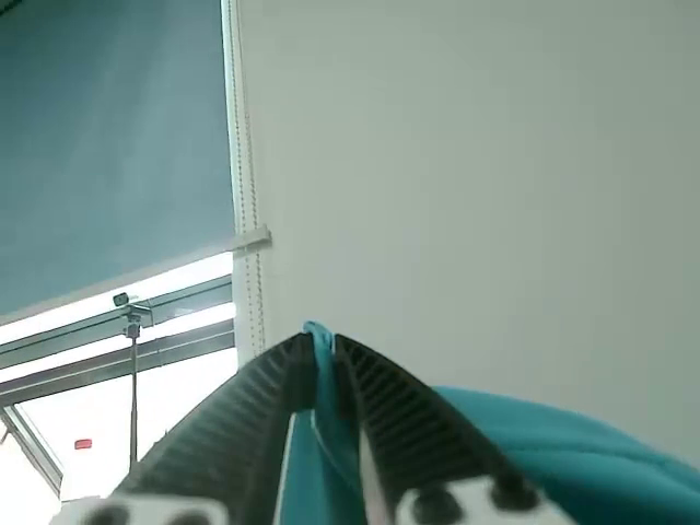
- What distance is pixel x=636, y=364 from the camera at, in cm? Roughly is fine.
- Close to 59 centimeters.
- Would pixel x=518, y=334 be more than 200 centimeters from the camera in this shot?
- No.
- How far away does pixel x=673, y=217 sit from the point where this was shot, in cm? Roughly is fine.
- Maybe 61 centimeters.
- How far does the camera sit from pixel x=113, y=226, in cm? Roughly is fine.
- Maybe 148 centimeters.
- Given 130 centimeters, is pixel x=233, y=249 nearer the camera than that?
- Yes.
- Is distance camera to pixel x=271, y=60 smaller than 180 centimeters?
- Yes.
